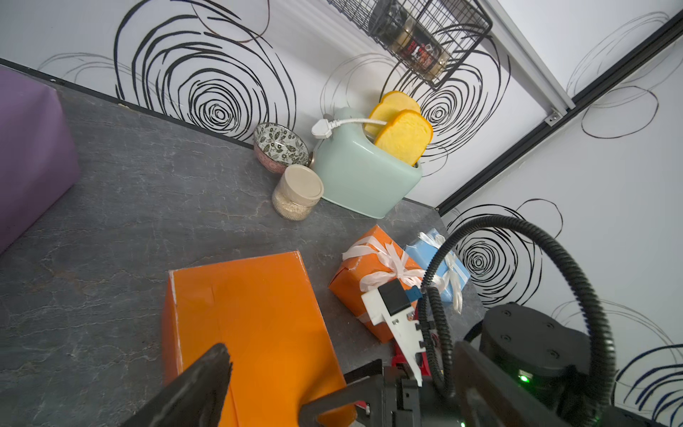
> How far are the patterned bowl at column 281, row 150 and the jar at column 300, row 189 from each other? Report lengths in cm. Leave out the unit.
16.5
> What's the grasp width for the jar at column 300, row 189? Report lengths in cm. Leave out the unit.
7.4
